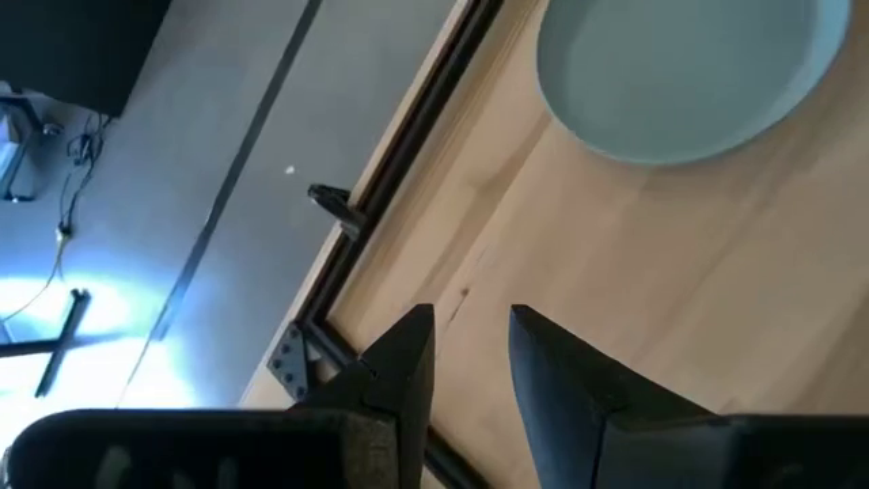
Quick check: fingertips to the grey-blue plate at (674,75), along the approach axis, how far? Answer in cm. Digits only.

24.1

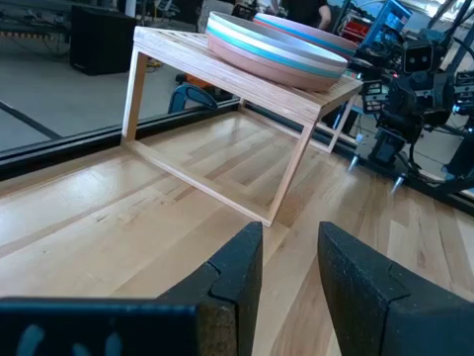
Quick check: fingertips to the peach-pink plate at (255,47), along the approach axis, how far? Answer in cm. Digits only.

26.6

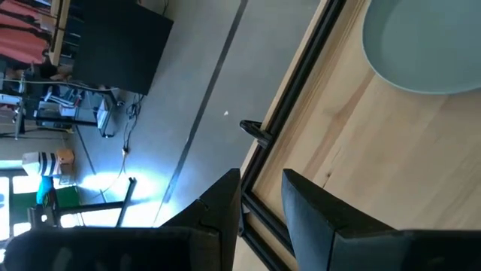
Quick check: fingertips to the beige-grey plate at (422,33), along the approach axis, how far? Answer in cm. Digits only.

23.3

